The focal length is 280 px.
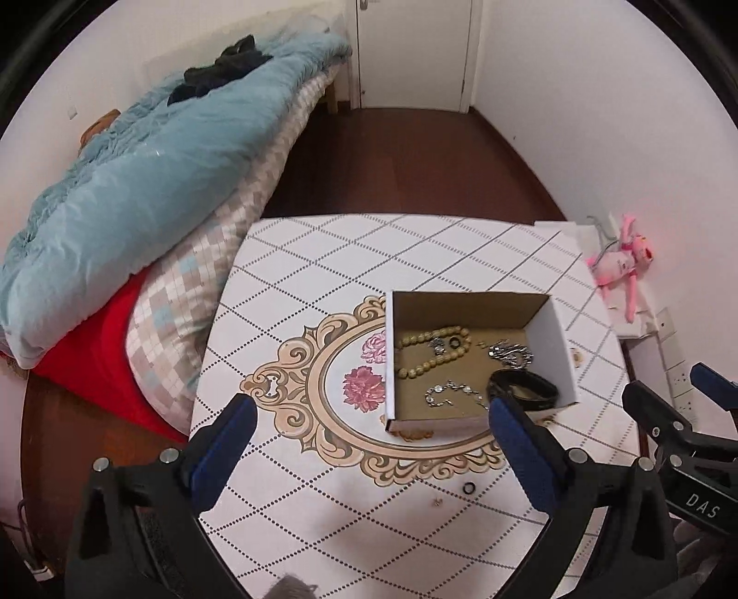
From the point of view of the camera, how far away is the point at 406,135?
58.19 inches

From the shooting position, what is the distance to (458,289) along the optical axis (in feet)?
1.143

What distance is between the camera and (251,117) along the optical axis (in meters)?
0.434

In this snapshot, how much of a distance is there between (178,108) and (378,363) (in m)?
1.296

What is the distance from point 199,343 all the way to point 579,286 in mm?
569

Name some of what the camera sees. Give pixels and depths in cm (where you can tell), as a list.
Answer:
- table (415, 257): 37.5 cm
- blue duvet (138, 184)

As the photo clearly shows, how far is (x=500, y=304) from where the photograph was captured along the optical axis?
0.906 ft

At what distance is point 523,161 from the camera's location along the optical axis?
48.48 inches

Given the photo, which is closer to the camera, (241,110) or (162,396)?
(162,396)

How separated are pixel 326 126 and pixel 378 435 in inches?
75.84

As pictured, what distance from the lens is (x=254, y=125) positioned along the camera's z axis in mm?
433

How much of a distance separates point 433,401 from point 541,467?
216mm

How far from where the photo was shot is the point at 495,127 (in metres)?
1.470

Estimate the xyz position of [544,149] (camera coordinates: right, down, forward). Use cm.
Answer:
(84.2, -80.1, 101.6)

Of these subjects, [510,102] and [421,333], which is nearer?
[421,333]

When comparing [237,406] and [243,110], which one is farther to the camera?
[243,110]

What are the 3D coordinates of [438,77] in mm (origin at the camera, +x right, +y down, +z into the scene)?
(502, -1761, 1523)

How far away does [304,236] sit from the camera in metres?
0.400
